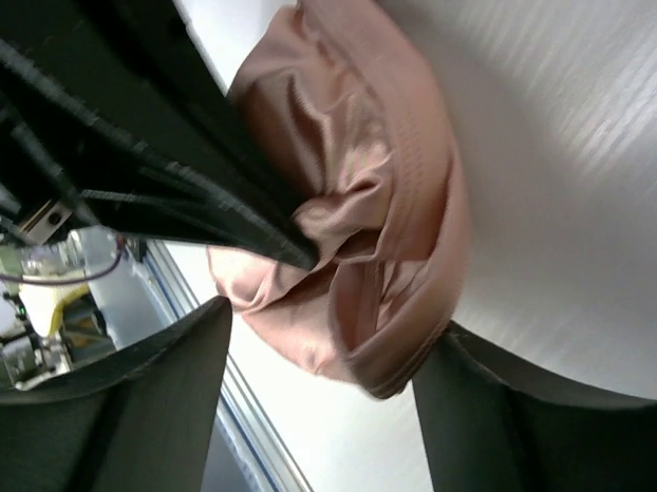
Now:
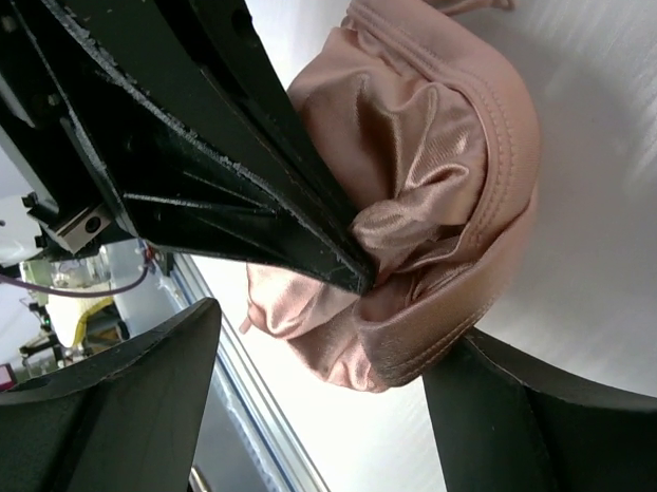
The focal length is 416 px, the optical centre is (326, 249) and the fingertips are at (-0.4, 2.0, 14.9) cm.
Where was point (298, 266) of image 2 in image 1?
[252, 249]
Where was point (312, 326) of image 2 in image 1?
[270, 300]
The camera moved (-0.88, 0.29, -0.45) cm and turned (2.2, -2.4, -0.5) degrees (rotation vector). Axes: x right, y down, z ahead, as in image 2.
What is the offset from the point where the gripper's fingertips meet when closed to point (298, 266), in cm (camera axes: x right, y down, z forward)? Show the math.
Same point in image 1: (252, 249)
Lens distortion: small
Corrected for the turn = (252, 249) rotated by (-2.2, 2.4, 0.5) degrees = (270, 264)
Disparity in x = 270 - 298 = -28 px
Pixels from centre = 270 - 326 = -56 px
Depth = (focal length * move right - pixels from centre * move ahead) / disparity = (416 * (-0.88) - (-56) * (-0.45)) / (-28) = (-366.08 - 25.2) / (-28) = -391.28 / (-28) = 14.0 cm
Right of the camera = (x - centre x) * depth / focal length = (298 - 326) * 14.0 / 416 = -0.9 cm
Down from the camera = (y - centre y) * depth / focal length = (266 - 249) * 14.0 / 416 = 0.6 cm
From the fingertips = (right, down, depth) - fingertips = (-0.9, 0.6, 14.0) - (-0.4, 2.0, 14.9) = (-0.5, -1.4, -0.9) cm
Is that point where the fingertips would close? maybe
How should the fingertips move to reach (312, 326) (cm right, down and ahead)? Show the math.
Same point in image 1: (270, 300)
Lens distortion: small
Corrected for the turn = (270, 300) rotated by (-2.2, 2.4, 0.5) degrees = (287, 316)
Disparity in x = 287 - 312 = -25 px
Pixels from centre = 287 - 326 = -39 px
Depth = (focal length * move right - pixels from centre * move ahead) / disparity = (416 * (-0.88) - (-39) * (-0.45)) / (-25) = (-366.08 - 17.55) / (-25) = -383.63 / (-25) = 15.3 cm
Right of the camera = (x - centre x) * depth / focal length = (312 - 326) * 15.3 / 416 = -0.5 cm
Down from the camera = (y - centre y) * depth / focal length = (326 - 249) * 15.3 / 416 = 2.8 cm
From the fingertips = (right, down, depth) - fingertips = (-0.5, 2.8, 15.3) - (-0.4, 2.0, 14.9) = (-0.1, 0.8, 0.4) cm
Is that point where the fingertips would close? yes
